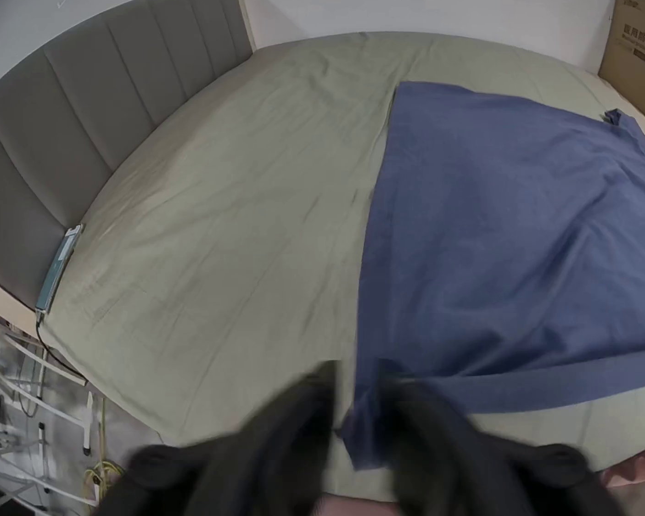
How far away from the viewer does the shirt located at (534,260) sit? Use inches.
Approximately 6.4 inches
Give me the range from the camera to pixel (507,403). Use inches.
Approximately 4.6 inches
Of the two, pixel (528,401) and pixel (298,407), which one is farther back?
Pixel (528,401)
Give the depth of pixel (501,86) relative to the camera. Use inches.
Approximately 13.5 inches
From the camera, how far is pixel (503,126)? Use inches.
Approximately 10.4 inches
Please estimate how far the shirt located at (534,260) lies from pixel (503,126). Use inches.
Approximately 8.7 inches
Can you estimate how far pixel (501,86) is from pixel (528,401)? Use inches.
Approximately 20.5 inches
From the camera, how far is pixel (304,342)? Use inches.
Approximately 6.6 inches
